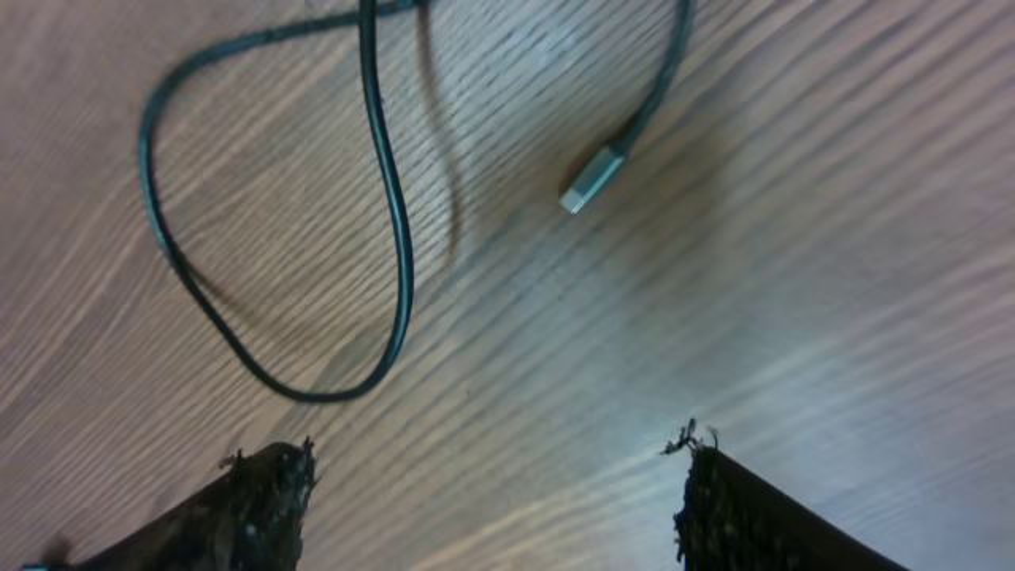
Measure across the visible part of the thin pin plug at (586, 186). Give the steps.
Physical span ≈ 2.8 cm
Edges: (567, 208), (616, 153)
Apparent span = sqrt((616 - 567)^2 + (208 - 153)^2) = 74 px
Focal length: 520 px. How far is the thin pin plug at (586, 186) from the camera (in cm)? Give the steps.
Depth = focal length * physical span / apparent span = 520 * 2.8 / 74 = 19.7 cm
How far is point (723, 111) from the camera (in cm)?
19.0
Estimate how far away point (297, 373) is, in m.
0.256
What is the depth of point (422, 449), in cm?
25.9
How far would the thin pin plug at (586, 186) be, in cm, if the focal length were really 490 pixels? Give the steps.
Depth = focal length * physical span / apparent span = 490 * 2.8 / 74 = 18.5 cm
